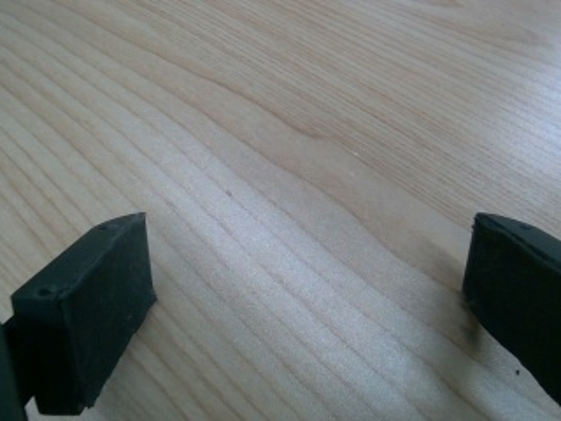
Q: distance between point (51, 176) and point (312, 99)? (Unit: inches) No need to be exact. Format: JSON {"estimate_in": 3}
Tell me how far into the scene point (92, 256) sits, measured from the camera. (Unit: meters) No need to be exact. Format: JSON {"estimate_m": 0.07}
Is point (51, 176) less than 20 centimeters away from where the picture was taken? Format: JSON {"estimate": true}
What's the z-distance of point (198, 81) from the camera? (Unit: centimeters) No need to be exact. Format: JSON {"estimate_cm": 14}
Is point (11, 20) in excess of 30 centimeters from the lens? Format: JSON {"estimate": false}
